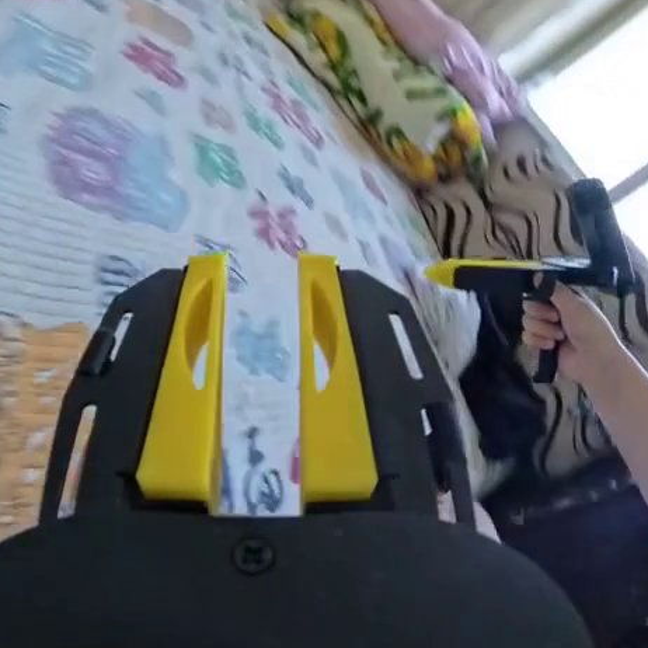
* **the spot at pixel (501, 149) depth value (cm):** 125
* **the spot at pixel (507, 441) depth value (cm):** 77
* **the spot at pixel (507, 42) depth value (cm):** 130
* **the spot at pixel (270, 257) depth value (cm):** 47
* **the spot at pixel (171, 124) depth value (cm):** 44
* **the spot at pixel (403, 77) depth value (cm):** 104
